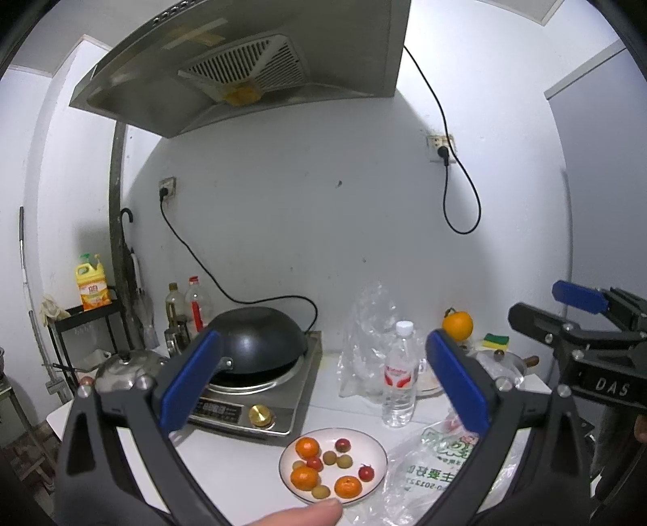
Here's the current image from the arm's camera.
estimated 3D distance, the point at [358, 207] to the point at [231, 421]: 64.8 centimeters
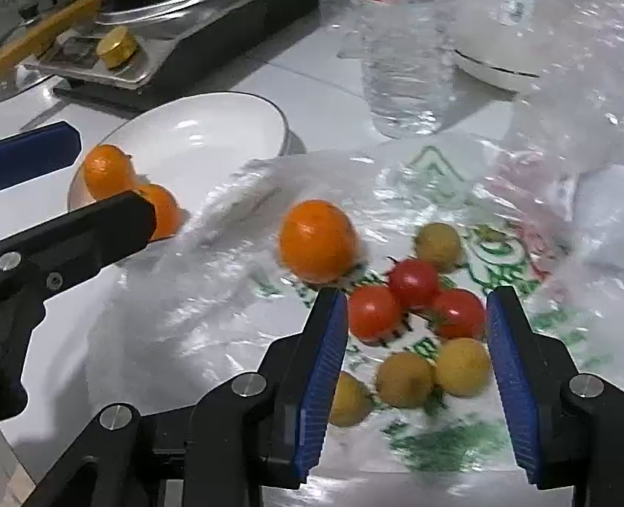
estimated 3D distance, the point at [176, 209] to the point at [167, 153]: 10.6 centimeters
